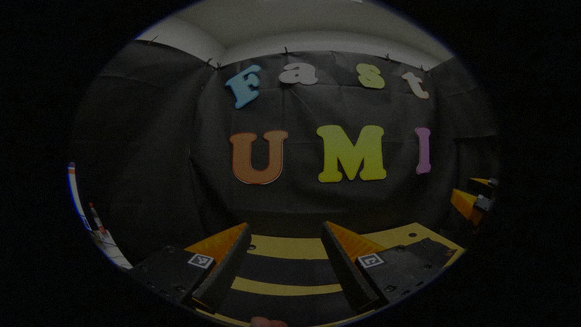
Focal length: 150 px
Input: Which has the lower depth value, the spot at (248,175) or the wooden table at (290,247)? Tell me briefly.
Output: The wooden table at (290,247).
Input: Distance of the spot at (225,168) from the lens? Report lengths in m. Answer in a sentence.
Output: That's 0.763 m.
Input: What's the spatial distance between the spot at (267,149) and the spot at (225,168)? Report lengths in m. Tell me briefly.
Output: About 0.267 m.
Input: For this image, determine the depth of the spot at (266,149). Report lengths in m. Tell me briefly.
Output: Depth: 0.772 m.
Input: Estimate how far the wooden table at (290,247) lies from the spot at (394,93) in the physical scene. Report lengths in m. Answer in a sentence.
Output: My estimate is 1.197 m.
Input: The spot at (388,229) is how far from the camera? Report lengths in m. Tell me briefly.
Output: Looks like 0.656 m.
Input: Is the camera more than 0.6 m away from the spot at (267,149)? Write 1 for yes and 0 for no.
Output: 1
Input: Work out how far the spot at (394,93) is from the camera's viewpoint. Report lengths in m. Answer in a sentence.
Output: I'd say 0.641 m.
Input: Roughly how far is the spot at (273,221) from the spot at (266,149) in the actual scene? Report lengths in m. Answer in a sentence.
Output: My estimate is 0.455 m.
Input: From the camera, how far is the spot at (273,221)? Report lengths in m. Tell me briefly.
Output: 0.745 m.
